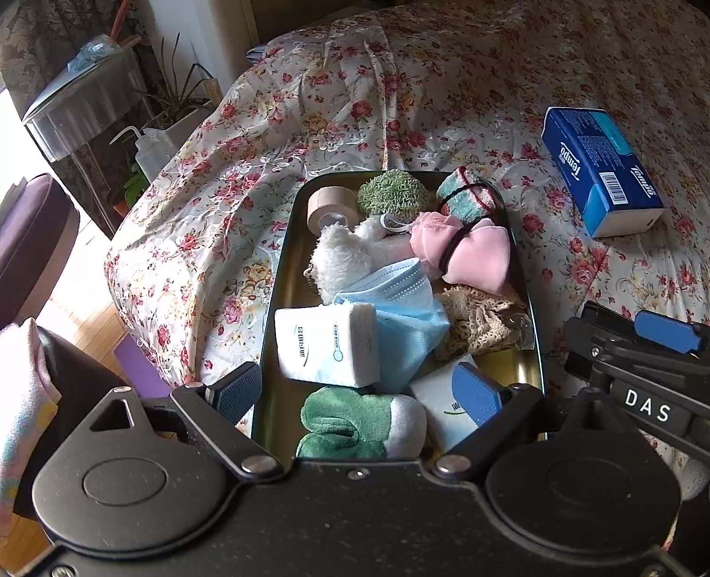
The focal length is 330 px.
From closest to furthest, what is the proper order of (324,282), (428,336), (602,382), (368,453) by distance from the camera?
(602,382), (368,453), (428,336), (324,282)

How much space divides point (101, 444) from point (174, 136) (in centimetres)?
61.5

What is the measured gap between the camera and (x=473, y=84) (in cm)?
37.3

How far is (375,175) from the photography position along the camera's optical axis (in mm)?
318

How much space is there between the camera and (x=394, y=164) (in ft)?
1.144

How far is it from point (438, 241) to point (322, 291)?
0.315ft

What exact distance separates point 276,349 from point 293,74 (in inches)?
13.66

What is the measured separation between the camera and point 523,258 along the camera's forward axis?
0.298 meters

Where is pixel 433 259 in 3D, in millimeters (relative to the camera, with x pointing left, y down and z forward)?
(-57, -23, 250)

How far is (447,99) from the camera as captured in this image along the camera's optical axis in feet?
1.193

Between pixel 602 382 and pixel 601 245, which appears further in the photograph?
pixel 601 245

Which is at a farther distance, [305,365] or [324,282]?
[324,282]

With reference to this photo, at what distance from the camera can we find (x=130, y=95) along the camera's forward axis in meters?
0.532

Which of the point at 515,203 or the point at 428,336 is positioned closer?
the point at 428,336

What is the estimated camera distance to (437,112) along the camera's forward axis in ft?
1.207

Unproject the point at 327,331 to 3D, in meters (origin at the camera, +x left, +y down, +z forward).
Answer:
(0.019, 0.025, 0.200)

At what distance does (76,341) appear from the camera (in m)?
0.734

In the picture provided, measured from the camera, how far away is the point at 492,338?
0.725 feet

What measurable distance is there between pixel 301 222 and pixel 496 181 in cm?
21.6

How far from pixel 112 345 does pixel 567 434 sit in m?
0.953

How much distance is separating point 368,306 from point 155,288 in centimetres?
24.9

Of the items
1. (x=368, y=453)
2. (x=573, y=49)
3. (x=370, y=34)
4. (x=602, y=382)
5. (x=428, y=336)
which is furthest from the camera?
(x=573, y=49)

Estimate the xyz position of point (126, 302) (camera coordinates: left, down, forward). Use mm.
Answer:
(292, 16, 343)
